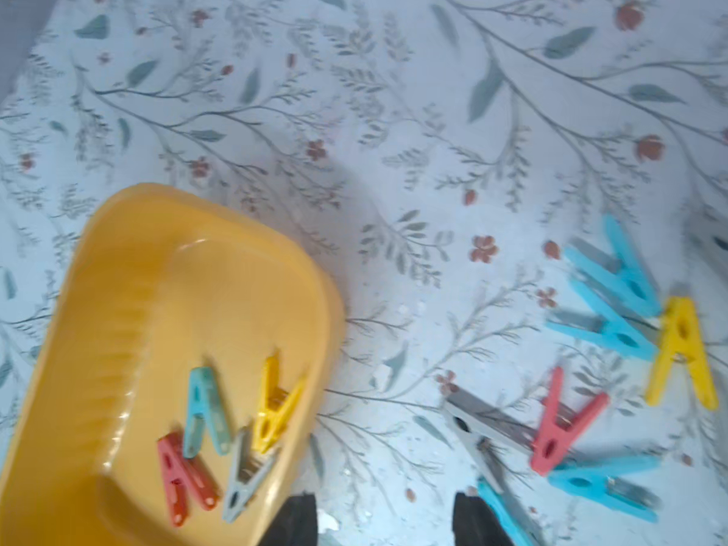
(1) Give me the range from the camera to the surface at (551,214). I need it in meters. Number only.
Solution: 0.240
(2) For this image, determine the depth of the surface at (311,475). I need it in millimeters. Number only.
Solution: 266
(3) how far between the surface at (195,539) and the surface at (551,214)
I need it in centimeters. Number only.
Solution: 30.7
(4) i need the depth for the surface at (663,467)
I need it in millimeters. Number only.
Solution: 214
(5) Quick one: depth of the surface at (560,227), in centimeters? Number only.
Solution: 23.8
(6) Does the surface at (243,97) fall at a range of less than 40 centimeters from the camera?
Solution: yes
